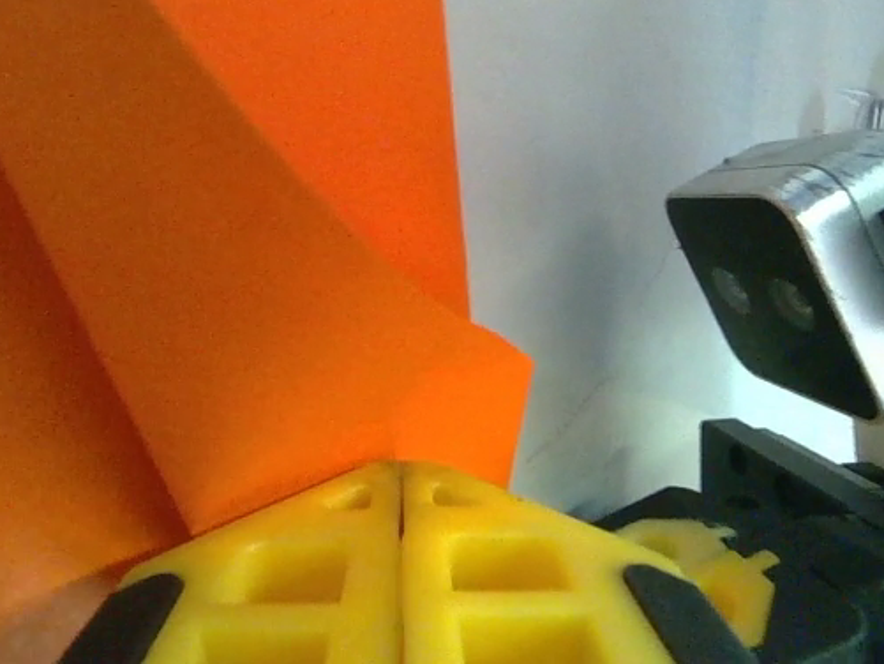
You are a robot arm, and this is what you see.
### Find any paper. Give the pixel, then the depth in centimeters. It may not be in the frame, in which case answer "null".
(267, 82), 9 cm

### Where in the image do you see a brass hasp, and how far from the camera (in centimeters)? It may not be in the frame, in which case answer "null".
null

